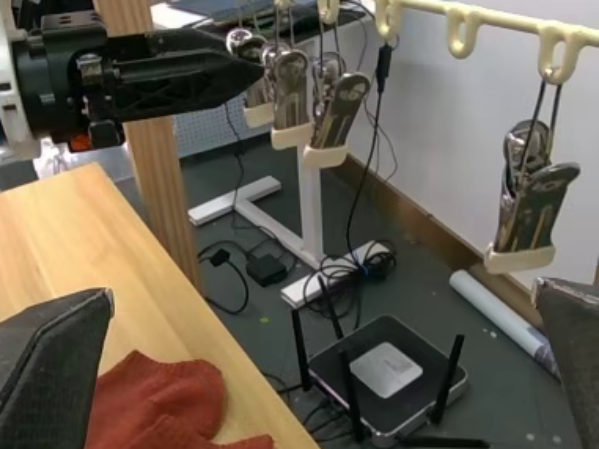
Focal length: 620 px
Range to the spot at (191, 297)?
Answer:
~48.9 centimetres
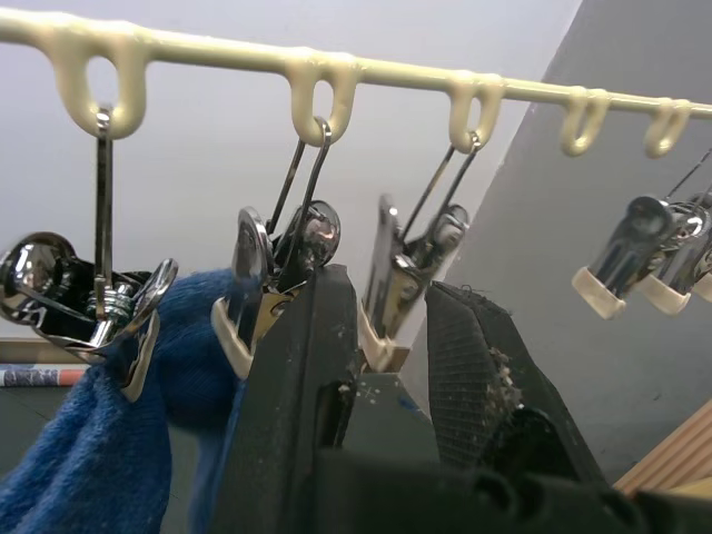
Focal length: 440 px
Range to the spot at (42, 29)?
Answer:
~10.3 centimetres
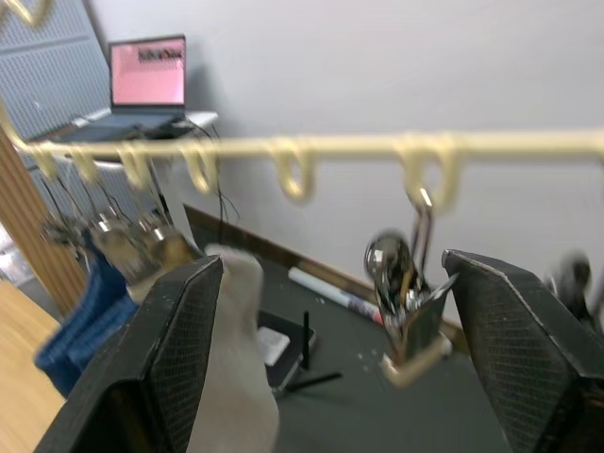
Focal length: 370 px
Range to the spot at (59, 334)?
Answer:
~18.9 centimetres
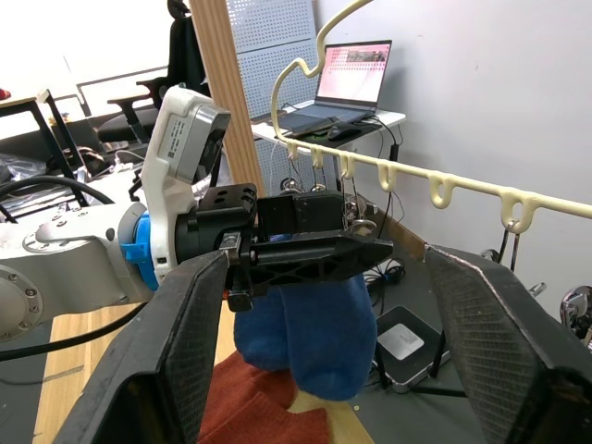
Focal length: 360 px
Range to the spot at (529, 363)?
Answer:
~6.1 centimetres
